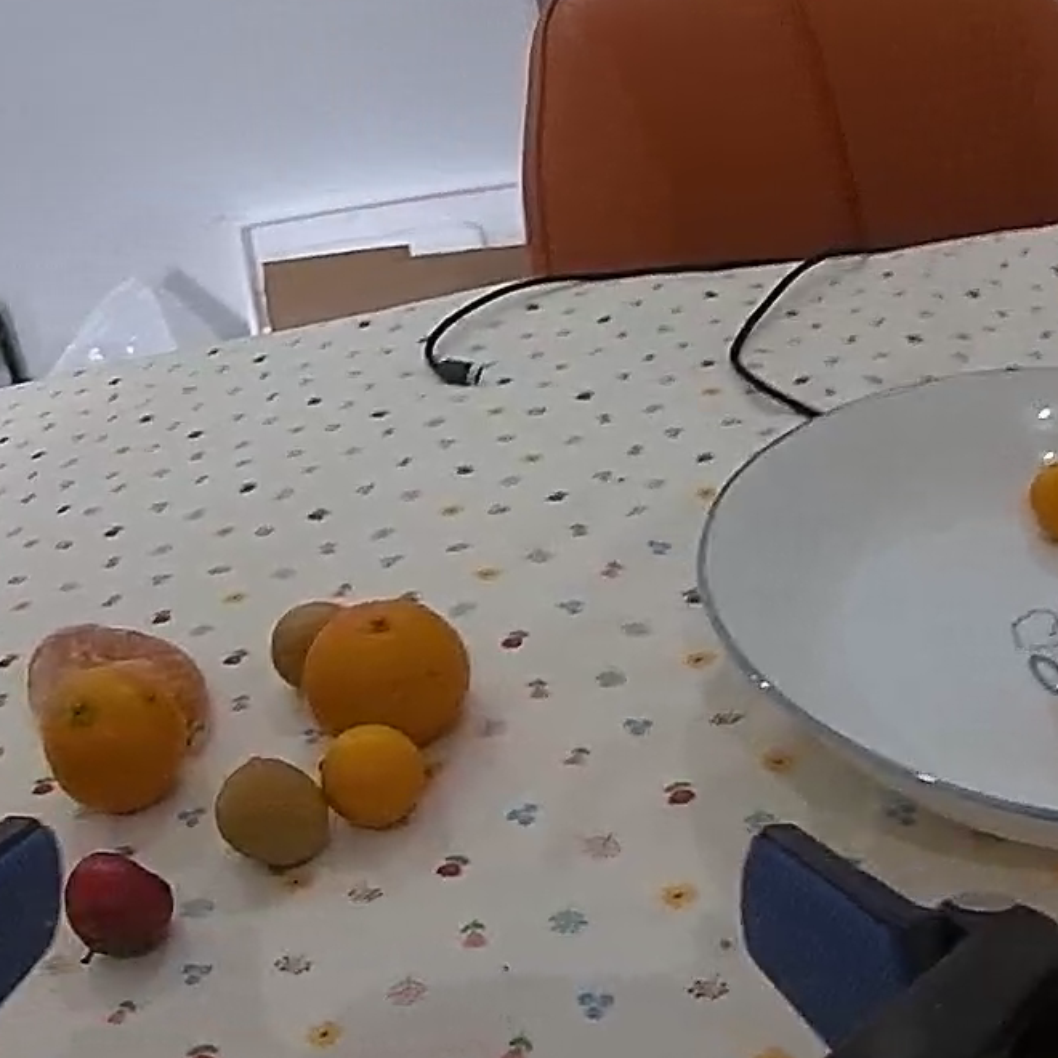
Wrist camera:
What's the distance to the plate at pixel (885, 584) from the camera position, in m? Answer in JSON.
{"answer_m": 0.317}
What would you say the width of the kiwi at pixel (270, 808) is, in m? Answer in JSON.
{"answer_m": 0.029}
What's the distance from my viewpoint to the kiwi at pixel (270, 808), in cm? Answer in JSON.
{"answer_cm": 27.9}
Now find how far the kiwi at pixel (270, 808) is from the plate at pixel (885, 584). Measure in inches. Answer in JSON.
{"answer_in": 7.1}
